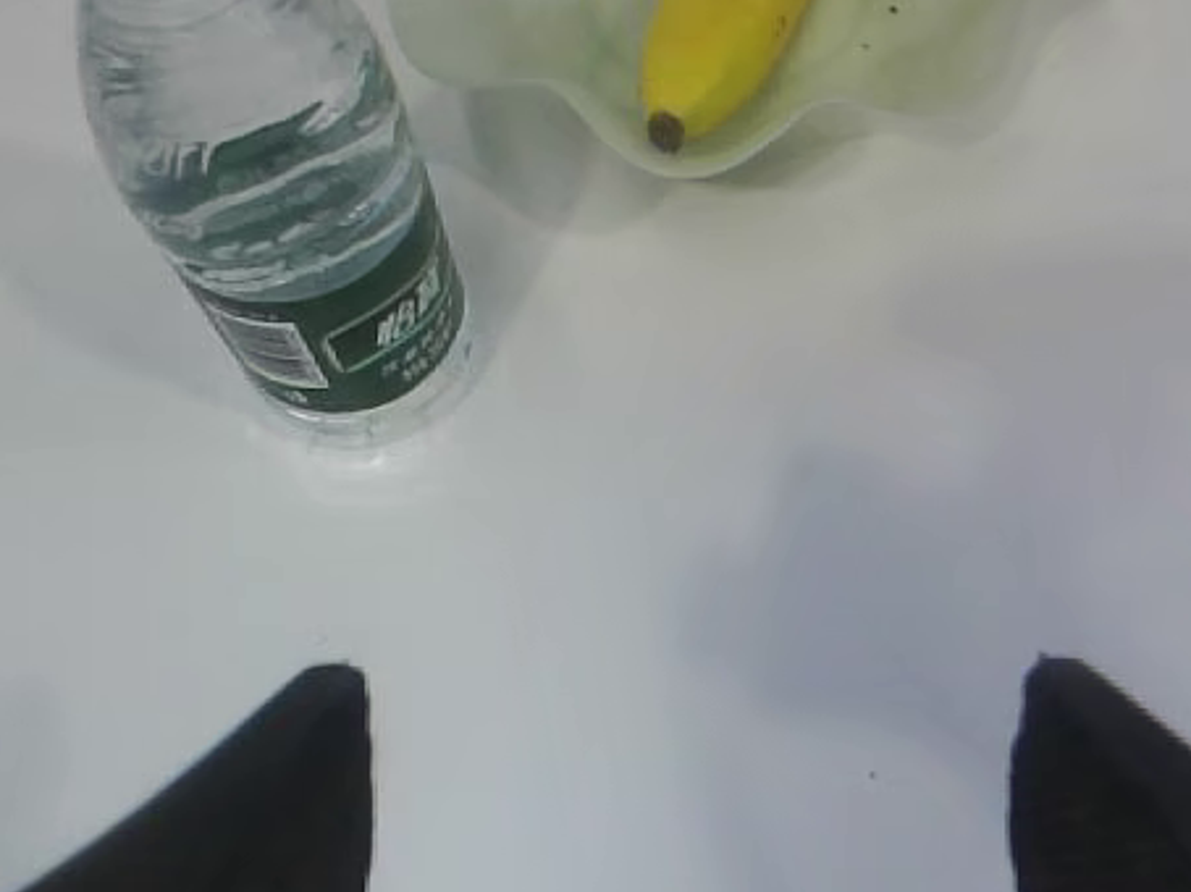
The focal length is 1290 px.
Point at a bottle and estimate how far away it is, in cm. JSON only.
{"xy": [253, 140], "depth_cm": 23.7}
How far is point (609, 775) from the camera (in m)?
0.30
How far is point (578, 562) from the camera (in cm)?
32.9
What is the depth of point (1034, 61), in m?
0.40
